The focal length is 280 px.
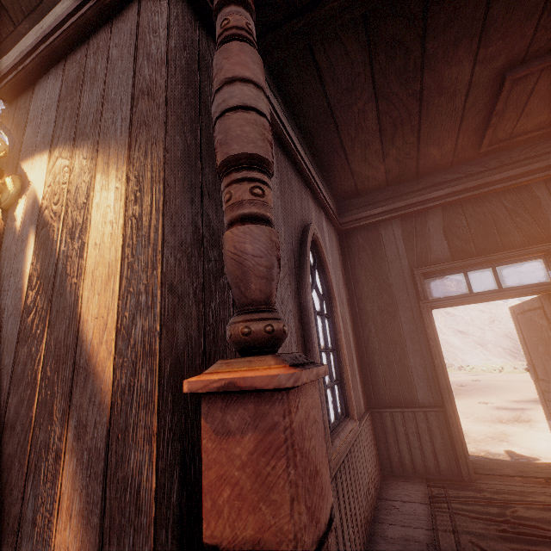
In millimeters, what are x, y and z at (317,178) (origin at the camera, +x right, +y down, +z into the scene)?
(579, -1344, 3822)

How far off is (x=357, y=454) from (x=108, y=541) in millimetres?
2691

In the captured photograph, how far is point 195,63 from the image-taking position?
61.0 inches

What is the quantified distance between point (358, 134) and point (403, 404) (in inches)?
149

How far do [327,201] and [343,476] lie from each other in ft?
11.1

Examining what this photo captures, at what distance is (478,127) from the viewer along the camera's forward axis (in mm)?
3615

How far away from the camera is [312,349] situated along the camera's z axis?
2201mm

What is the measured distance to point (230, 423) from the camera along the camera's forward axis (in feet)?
2.53

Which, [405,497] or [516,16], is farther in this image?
[405,497]

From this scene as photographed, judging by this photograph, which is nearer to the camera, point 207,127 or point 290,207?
point 207,127

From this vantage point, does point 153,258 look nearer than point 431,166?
Yes

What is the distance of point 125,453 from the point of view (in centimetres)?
88

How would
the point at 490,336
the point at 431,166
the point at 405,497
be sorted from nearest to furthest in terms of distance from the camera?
the point at 405,497 < the point at 431,166 < the point at 490,336

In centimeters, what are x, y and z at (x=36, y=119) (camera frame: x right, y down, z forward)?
(-158, -103, 182)

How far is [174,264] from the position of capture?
3.51 feet

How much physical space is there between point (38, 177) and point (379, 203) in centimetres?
451

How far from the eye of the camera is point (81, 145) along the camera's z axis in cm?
147

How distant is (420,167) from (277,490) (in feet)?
15.8

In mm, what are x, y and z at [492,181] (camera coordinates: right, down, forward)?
(3187, -1387, 4055)

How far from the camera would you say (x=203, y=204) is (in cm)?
133

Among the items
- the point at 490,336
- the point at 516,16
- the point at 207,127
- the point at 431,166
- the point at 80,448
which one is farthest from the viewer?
the point at 490,336

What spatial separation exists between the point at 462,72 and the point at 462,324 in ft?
118

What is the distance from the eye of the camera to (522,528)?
2.50 m
